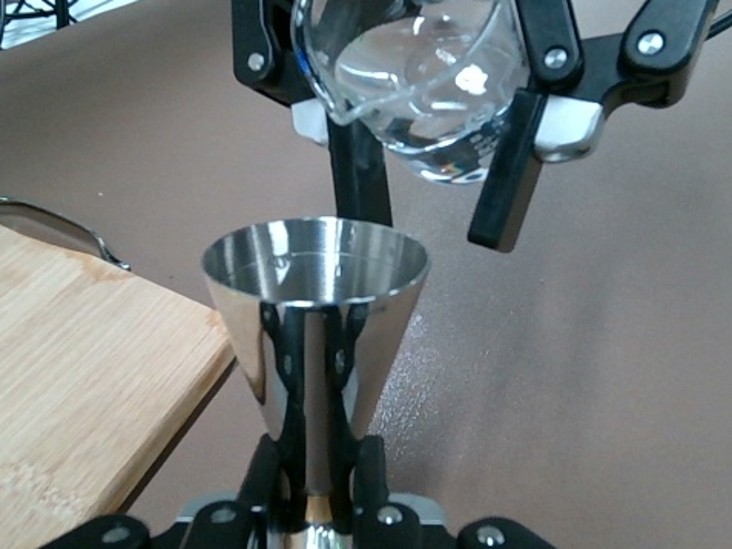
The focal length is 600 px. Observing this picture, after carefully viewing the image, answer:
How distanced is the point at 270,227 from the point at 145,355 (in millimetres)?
121

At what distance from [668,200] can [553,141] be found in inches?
12.10

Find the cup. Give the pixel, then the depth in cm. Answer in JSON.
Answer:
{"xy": [316, 309], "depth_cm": 10.6}

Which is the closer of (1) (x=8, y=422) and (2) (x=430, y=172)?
(2) (x=430, y=172)

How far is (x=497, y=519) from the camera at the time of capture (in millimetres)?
116

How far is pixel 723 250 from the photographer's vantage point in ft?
1.237

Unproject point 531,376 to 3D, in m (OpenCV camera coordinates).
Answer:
(0.077, 0.047, 0.279)

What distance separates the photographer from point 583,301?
0.321 m

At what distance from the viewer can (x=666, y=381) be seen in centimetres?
28.9

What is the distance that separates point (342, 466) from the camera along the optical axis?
133mm

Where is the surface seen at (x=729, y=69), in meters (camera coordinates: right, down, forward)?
(0.389, -0.219, 0.625)

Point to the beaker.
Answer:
(412, 42)

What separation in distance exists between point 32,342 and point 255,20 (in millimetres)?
151

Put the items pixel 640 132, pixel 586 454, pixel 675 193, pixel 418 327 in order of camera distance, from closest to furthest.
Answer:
1. pixel 586 454
2. pixel 418 327
3. pixel 675 193
4. pixel 640 132

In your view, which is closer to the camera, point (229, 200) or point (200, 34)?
point (229, 200)

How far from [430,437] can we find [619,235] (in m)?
0.202

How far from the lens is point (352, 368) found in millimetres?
116

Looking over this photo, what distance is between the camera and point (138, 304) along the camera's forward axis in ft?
0.824

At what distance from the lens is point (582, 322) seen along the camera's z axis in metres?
0.309
